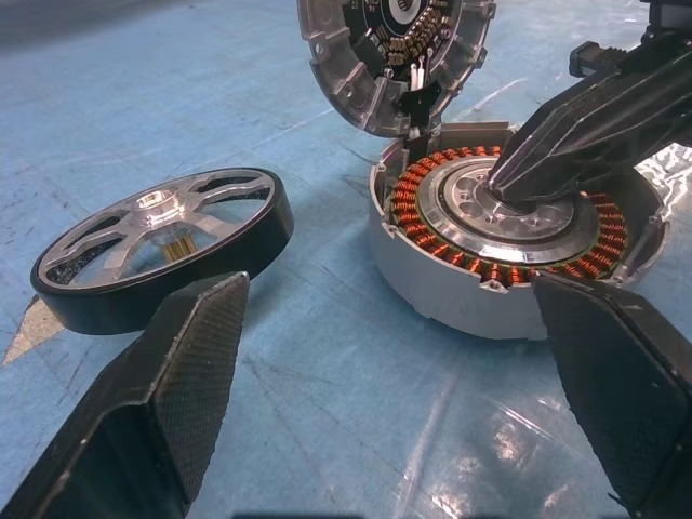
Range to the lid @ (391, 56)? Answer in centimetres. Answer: 14.9 cm
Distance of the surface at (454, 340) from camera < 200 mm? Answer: Yes
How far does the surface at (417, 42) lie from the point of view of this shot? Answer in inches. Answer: 6.1 in
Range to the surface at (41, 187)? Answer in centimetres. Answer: 20.4 cm
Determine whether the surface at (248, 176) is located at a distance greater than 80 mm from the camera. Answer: Yes
